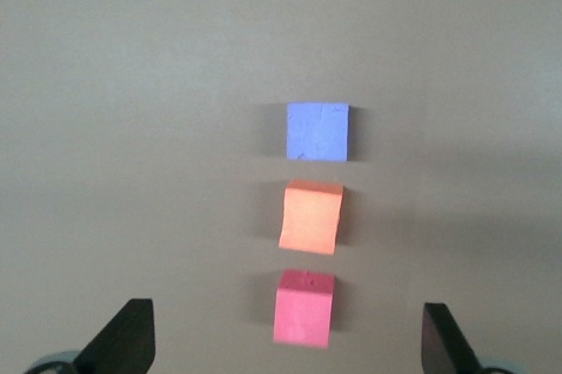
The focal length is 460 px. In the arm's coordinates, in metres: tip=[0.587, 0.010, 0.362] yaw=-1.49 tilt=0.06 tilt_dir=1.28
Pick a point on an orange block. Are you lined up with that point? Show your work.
Orange block: at (312, 201)
Going straight down, the gripper lands at: (326, 197)
Error right in the picture ≈ -0.014 m
Error up in the picture ≈ -0.004 m
Picture right, in the arm's axes = (cos(yaw), sin(yaw)) = (cos(-1.49), sin(-1.49)) = (0.081, -0.997)
Picture up, in the arm's axes = (-sin(yaw), cos(yaw)) = (0.997, 0.081)
Move = error right · picture right + error up · picture up = -0.014 · (0.081, -0.997) + (-0.004) · (0.997, 0.081) = (-0.005, 0.014) m
New position = tip + move = (0.587, 0.010) + (-0.005, 0.014) = (0.582, 0.024) m
Distance to move = √((-0.005)² + 0.014²) = 0.015 m
Lined up (within 0.02 m)? 0.015 < 0.02, so yes
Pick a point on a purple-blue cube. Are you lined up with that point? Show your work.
Purple-blue cube: at (318, 125)
Going straight down, the gripper lands at: (326, 197)
Error right in the picture ≈ -0.006 m
Error up in the picture ≈ 0.074 m
Picture right, in the arm's axes = (cos(yaw), sin(yaw)) = (cos(-1.49), sin(-1.49)) = (0.081, -0.997)
Picture up, in the arm's axes = (-sin(yaw), cos(yaw)) = (0.997, 0.081)
Move = error right · picture right + error up · picture up = -0.006 · (0.081, -0.997) + 0.074 · (0.997, 0.081) = (0.073, 0.012) m
New position = tip + move = (0.587, 0.010) + (0.073, 0.012) = (0.660, 0.022) m
Distance to move = √(0.073² + 0.012²) = 0.074 m
Lined up (within 0.02 m)? 0.074 ≥ 0.02, so no
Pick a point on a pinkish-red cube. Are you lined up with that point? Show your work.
Pinkish-red cube: at (305, 292)
Going straight down, the gripper lands at: (326, 197)
Error right in the picture ≈ -0.024 m
Error up in the picture ≈ -0.102 m
Picture right, in the arm's axes = (cos(yaw), sin(yaw)) = (cos(-1.49), sin(-1.49)) = (0.081, -0.997)
Picture up, in the arm's axes = (-sin(yaw), cos(yaw)) = (0.997, 0.081)
Move = error right · picture right + error up · picture up = -0.024 · (0.081, -0.997) + (-0.102) · (0.997, 0.081) = (-0.104, 0.016) m
New position = tip + move = (0.587, 0.010) + (-0.104, 0.016) = (0.483, 0.026) m
Distance to move = √((-0.104)² + 0.016²) = 0.105 m
Lined up (within 0.02 m)? 0.105 ≥ 0.02, so no
